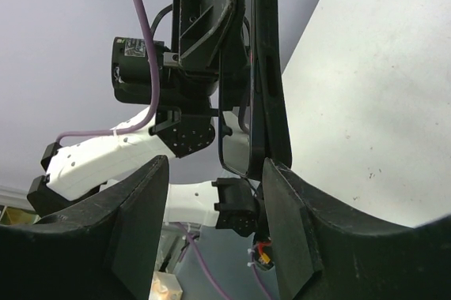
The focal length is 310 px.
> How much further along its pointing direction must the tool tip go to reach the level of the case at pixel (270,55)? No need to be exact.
0.04 meters
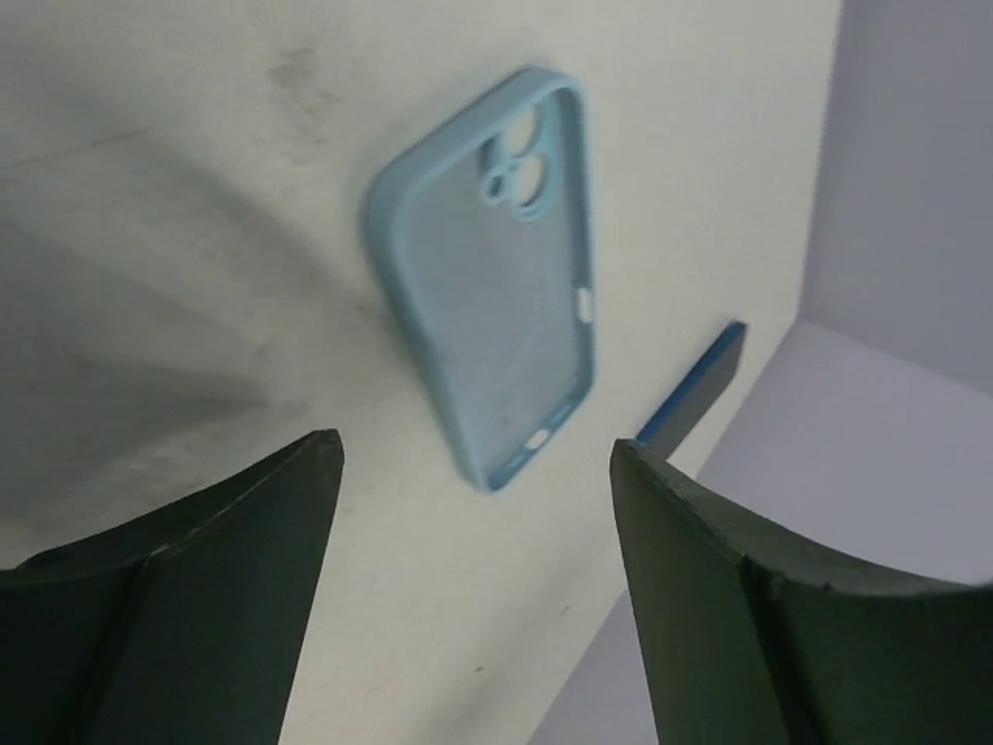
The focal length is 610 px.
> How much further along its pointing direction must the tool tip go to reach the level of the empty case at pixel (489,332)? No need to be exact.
0.07 meters
